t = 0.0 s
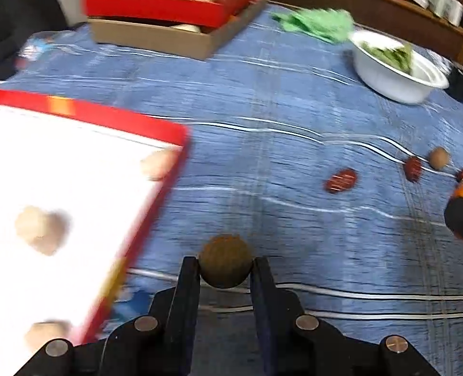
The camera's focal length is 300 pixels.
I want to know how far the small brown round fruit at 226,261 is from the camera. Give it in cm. approx. 11.3 cm
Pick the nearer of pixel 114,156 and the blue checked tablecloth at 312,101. pixel 114,156
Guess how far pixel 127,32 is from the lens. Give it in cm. approx. 35.6 cm
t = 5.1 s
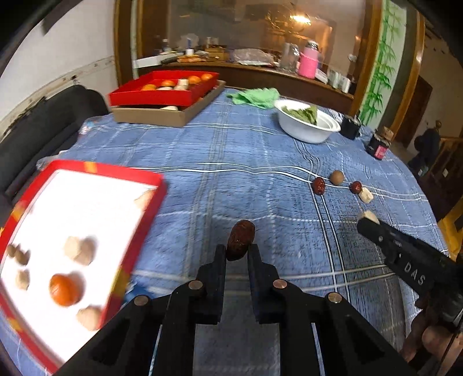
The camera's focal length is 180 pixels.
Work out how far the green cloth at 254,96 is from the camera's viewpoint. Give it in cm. approx. 42.9 cm
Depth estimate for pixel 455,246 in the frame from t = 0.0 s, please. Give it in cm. approx. 19.8 cm
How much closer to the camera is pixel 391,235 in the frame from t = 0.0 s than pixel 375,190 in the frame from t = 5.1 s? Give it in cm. 6.1 cm
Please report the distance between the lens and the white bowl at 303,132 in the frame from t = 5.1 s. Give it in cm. approx. 30.5 cm
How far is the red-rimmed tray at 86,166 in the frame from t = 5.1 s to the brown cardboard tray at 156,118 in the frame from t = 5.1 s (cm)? approx. 18.2 cm
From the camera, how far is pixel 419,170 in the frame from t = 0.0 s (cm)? approx. 23.9 cm
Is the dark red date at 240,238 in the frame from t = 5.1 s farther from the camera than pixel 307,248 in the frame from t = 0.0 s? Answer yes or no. no
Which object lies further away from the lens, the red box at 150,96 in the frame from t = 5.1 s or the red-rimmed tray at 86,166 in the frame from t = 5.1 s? the red box
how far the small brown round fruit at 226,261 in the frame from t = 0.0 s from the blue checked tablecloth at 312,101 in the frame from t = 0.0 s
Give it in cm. approx. 24.7 cm
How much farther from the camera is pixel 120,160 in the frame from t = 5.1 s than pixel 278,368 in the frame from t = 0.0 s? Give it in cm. 18.4 cm
